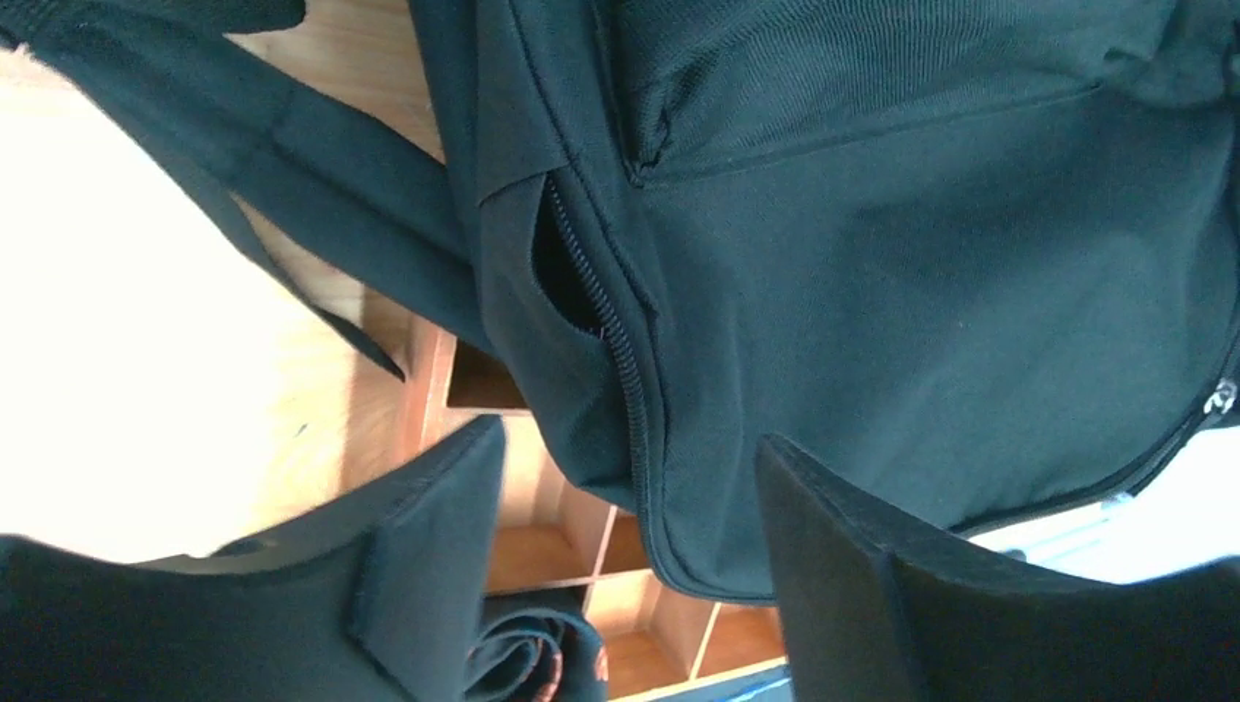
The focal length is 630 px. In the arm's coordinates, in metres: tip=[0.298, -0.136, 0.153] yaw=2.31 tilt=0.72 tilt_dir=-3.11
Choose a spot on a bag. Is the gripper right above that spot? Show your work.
Bag: at (907, 293)
Spot straight below the gripper: (581, 396)
Error right in the image ≈ 0.125 m
Error up in the image ≈ 0.015 m
Image right, in the arm's axes = (cos(yaw), sin(yaw)) = (cos(2.31), sin(2.31)) = (-0.674, 0.739)
Image up, in the arm's axes = (-sin(yaw), cos(yaw)) = (-0.739, -0.674)
Move = error right × image right + error up × image up = 0.125 × (-0.674, 0.739) + 0.015 × (-0.739, -0.674) = (-0.095, 0.082) m
New position = tip + move = (0.298, -0.136) + (-0.095, 0.082) = (0.203, -0.054) m
Distance to move = √((-0.095)² + 0.082²) = 0.125 m
Lined up (within 0.02 m)? 0.125 ≥ 0.02, so no
